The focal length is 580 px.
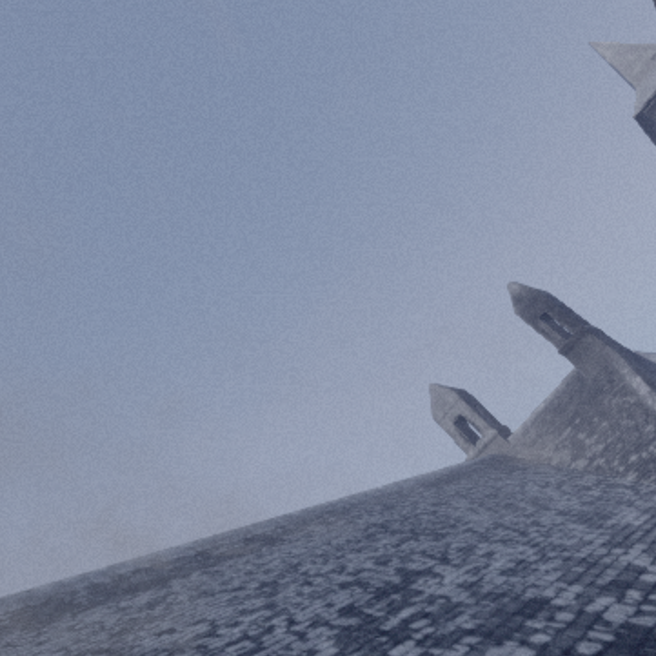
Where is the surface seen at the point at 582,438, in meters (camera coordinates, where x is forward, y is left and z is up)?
(21.29, -8.53, -3.77)

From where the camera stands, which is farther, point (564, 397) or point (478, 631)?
point (564, 397)

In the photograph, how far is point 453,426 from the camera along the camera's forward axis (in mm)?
26606

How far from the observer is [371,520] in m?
15.0

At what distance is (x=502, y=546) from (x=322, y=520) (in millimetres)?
5005

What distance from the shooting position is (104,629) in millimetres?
8894

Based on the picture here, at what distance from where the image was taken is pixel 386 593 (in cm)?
974

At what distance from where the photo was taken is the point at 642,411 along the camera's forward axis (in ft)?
64.1

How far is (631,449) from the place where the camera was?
19115mm

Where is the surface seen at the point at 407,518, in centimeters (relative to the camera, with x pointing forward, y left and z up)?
(1493, -185, -472)

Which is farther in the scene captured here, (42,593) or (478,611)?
(42,593)

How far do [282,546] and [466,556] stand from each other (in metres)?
4.05

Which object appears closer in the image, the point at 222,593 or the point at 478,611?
the point at 478,611

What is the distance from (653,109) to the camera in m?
26.8

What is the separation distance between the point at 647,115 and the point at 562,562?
75.5 ft

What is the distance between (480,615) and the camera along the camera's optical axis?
8.63 meters

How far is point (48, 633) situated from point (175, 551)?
3775 mm

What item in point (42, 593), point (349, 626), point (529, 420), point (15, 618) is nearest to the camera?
point (349, 626)

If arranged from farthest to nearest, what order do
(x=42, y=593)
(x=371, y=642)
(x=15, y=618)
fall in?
(x=42, y=593)
(x=15, y=618)
(x=371, y=642)

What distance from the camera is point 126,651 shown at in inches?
317

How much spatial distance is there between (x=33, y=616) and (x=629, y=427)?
1764 cm

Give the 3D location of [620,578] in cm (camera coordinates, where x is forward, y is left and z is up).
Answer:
(1004, -457, -399)

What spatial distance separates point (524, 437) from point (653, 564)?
45.6 feet
